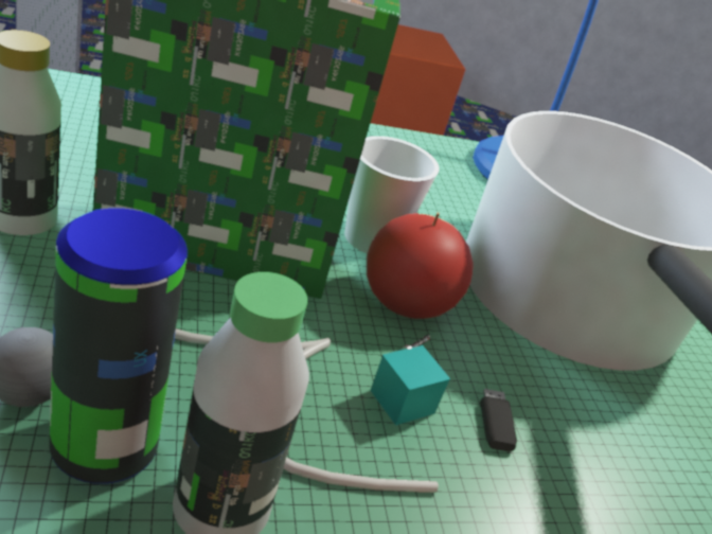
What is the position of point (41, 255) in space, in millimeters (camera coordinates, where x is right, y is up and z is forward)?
(-207, 7, 517)

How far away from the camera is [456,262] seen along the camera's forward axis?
1.715 feet

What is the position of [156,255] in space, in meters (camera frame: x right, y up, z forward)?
(-0.084, 0.005, 0.327)

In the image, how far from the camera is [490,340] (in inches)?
22.12

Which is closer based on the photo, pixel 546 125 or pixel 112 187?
pixel 112 187

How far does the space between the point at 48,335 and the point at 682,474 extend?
0.397 meters

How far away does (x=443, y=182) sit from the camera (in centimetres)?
75.0

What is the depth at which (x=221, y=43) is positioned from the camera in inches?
17.68

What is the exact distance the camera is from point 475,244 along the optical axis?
24.04 inches

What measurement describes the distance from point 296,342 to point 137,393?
83 millimetres

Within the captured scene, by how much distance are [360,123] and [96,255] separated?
0.208 m

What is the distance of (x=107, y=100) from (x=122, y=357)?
0.200m

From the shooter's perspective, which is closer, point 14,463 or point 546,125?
point 14,463

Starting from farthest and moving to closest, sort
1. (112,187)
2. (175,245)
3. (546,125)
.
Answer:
(546,125)
(112,187)
(175,245)

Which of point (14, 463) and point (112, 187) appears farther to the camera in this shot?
point (112, 187)

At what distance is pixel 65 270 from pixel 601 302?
363 mm

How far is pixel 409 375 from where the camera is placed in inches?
18.18

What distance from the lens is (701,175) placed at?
636 millimetres

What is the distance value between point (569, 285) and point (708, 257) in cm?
9.4

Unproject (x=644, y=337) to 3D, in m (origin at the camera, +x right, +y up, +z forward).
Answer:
(0.210, -0.051, 0.553)

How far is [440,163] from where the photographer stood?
0.783 metres

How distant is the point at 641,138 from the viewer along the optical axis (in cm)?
66.2

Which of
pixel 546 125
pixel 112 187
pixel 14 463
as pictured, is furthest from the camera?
pixel 546 125
